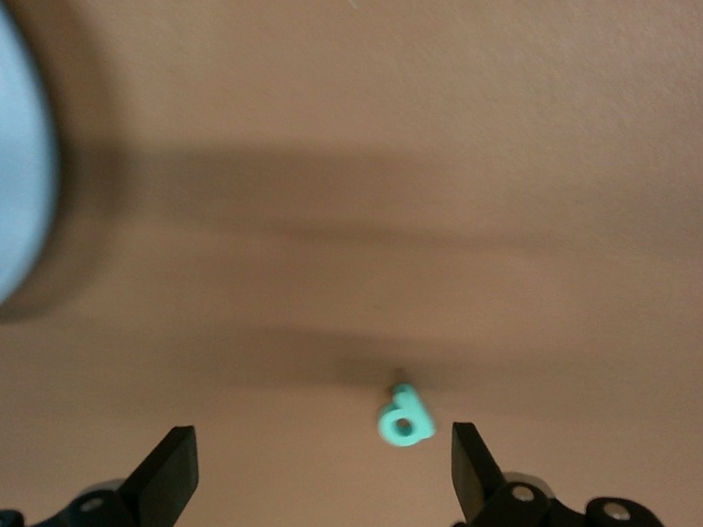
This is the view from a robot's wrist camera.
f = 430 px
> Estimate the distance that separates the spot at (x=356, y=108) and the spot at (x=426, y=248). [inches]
2.6 inches.
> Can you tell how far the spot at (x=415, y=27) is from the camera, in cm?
16.6 centimetres.
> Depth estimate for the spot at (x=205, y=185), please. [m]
0.192 metres.
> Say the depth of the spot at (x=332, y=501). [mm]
248 millimetres.
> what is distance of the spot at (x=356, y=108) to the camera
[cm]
17.7 centimetres.
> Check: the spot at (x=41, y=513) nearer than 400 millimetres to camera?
Yes.
